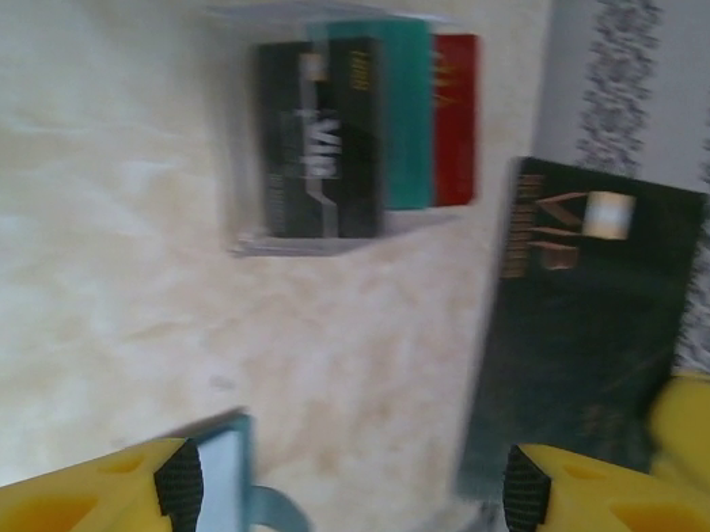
* **lens-to-point at column 555, row 18 distance:** 67.3 cm
* **the point at column 580, row 326 depth value:** 13.3 cm
* **deeper object, the point at column 31, row 114 vs the point at column 615, row 255:** The point at column 31, row 114
* **the point at column 53, row 144 or the point at column 173, row 166 farther away:** The point at column 173, row 166
* **range to the point at column 592, row 403:** 13.5 cm
* **distance between the point at column 592, row 403 and the point at column 31, row 114:** 18.5 cm
